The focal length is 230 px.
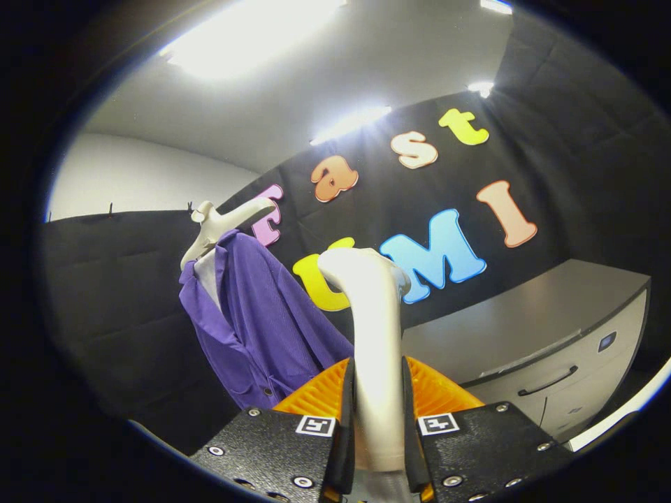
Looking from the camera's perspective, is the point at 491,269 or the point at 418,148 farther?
the point at 418,148

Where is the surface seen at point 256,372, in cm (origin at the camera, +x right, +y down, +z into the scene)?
(-17.5, 27.8, 39.3)

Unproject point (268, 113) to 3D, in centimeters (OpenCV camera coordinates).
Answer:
(-86.2, -181.9, 212.2)

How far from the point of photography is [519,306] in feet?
1.217

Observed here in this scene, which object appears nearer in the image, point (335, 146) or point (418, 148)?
point (418, 148)

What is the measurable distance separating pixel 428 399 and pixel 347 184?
1027mm

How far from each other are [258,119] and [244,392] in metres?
2.858

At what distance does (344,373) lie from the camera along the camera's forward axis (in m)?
0.113

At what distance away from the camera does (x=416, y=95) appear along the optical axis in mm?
2314

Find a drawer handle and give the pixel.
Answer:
(546, 381)

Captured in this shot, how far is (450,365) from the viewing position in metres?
0.316

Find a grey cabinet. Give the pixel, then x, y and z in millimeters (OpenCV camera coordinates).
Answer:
(551, 328), at (351, 148, 231)

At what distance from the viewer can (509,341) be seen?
0.280m

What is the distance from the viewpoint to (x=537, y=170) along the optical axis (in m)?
0.563

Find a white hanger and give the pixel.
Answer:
(221, 227)

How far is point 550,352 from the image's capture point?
19.1cm

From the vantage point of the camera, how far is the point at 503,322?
13.94 inches

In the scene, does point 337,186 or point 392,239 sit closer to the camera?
point 392,239

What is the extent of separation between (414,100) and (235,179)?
2.775 m

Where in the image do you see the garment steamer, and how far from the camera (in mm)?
[374, 314], 142 mm

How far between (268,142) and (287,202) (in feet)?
7.537

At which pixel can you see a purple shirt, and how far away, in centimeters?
(256, 321), 41.5 centimeters
